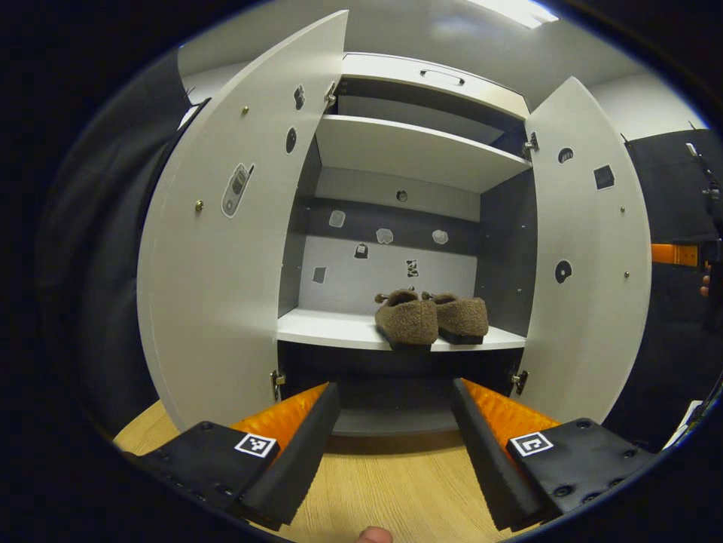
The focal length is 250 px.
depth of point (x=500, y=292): 0.55 m
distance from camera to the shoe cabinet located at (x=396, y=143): 0.49 m
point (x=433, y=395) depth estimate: 0.51 m
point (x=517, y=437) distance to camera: 0.06 m
